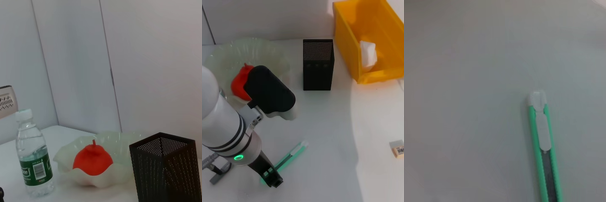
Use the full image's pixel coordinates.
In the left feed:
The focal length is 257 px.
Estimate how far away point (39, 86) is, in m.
1.048
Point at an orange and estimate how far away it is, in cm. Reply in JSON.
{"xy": [92, 160], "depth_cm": 53.3}
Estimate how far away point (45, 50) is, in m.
1.020
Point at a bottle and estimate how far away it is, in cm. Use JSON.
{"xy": [34, 159], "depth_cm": 51.5}
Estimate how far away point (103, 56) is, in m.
0.730
